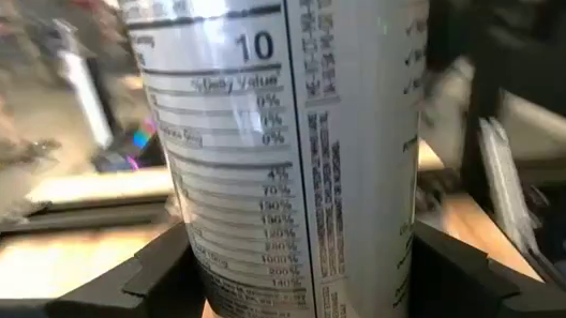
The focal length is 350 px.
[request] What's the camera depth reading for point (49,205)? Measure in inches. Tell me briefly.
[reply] Roughly 22.0 inches from the viewpoint.
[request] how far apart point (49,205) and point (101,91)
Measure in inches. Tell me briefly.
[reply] They're about 73.4 inches apart.
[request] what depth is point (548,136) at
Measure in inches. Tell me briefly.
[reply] The camera is 21.6 inches from point (548,136).
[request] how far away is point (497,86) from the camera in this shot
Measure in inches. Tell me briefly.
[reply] 16.4 inches, roughly.
